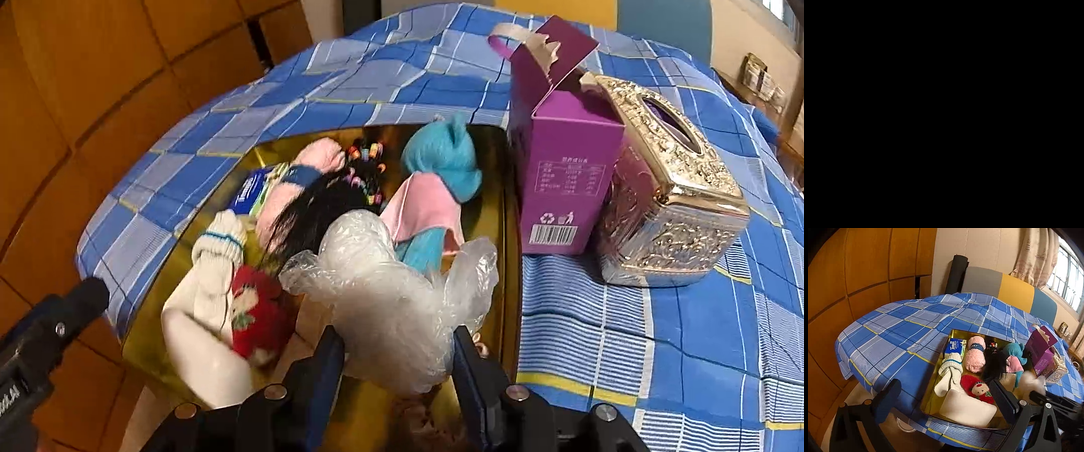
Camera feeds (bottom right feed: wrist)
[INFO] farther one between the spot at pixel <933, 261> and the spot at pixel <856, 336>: The spot at pixel <933, 261>.
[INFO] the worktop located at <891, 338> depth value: 0.362 m.
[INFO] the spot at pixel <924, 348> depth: 0.340 m.
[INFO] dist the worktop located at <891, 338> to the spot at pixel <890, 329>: 0.070 m.
